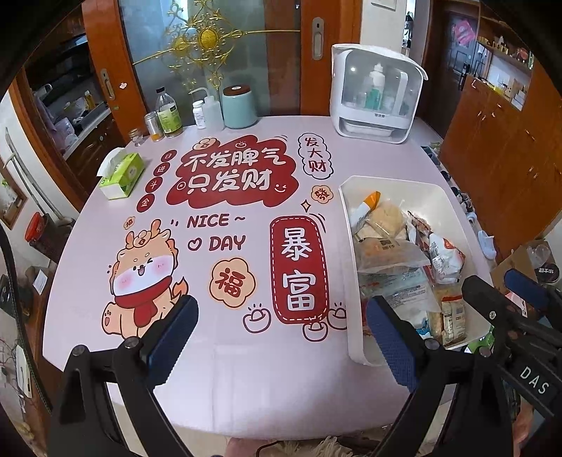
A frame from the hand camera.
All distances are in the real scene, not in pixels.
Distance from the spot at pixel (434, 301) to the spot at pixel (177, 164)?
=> 0.688 m
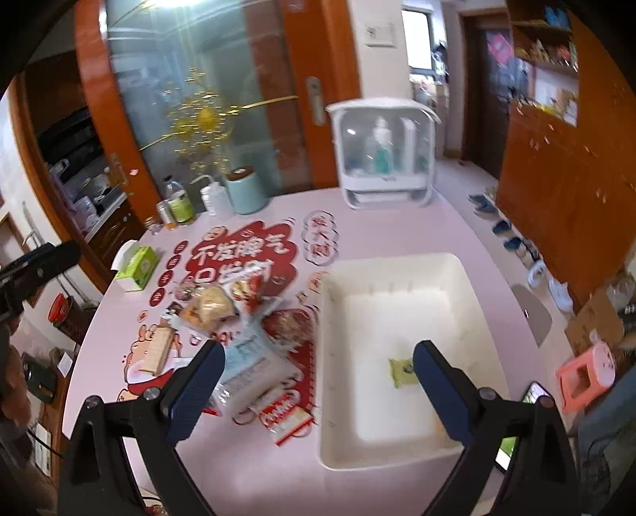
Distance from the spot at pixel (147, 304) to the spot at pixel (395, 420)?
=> 0.629 m
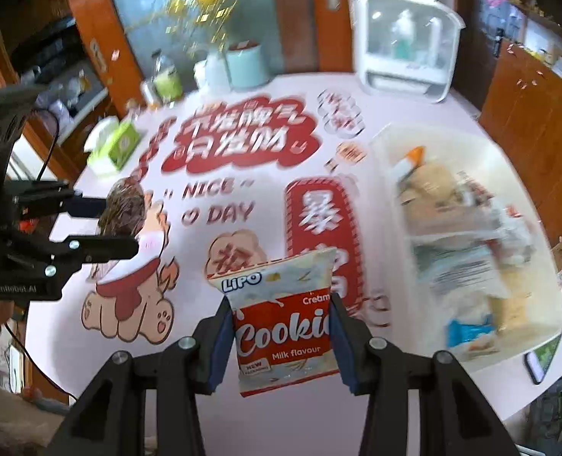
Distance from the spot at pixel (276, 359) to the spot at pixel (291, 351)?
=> 0.009 m
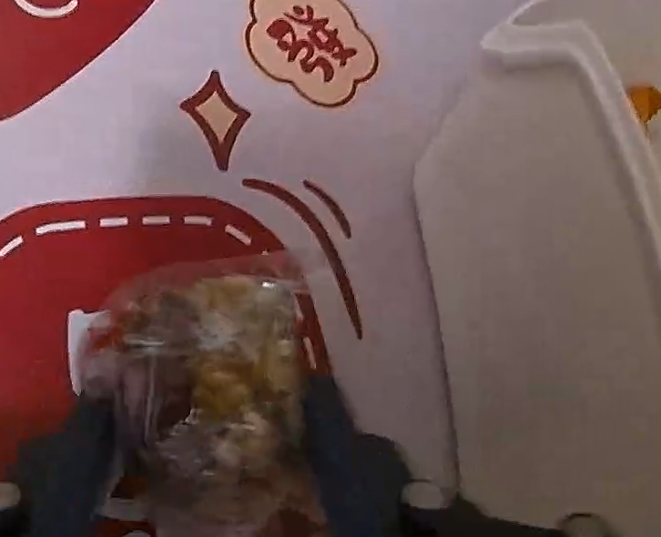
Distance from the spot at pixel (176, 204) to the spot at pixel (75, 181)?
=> 0.028 m
